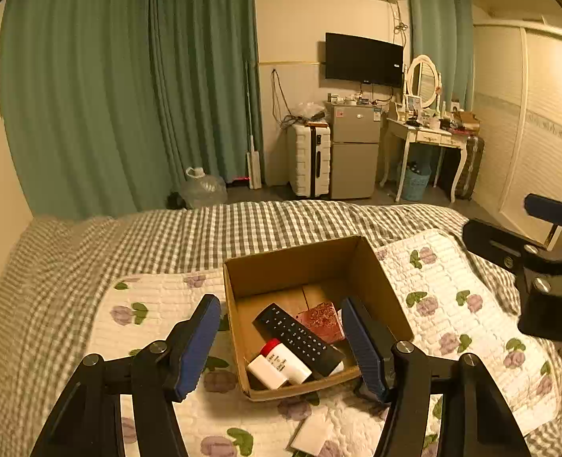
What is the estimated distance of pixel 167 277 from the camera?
1.366 feet

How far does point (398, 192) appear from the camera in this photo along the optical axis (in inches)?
75.90

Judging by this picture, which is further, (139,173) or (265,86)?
(265,86)

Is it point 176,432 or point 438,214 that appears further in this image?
point 438,214

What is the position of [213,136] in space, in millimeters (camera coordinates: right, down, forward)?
(-607, -835, 2046)

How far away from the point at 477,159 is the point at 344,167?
4.662 feet

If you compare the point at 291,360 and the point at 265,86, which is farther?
the point at 265,86

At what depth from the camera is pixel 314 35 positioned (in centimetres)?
154.4

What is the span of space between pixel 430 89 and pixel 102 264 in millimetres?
2580

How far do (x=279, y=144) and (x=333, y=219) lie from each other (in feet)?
5.658

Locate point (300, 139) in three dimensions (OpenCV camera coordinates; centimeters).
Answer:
(13.9, -63.6, 166.1)

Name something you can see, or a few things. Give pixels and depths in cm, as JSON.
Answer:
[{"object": "white card", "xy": [313, 434], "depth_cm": 23.6}, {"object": "red cap", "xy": [271, 346], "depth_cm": 30.8}, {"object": "black remote", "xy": [299, 338], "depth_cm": 32.1}, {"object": "grey checked cover", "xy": [170, 235], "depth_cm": 52.4}, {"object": "open cardboard box", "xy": [289, 261], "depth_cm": 35.9}, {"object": "red patterned box", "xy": [325, 321], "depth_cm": 34.2}]

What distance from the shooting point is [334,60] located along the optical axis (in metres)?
1.618

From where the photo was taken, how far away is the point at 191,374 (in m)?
0.071

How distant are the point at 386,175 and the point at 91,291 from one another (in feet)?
7.704

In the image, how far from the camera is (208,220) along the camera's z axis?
555 mm

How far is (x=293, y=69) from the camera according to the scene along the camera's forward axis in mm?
1724
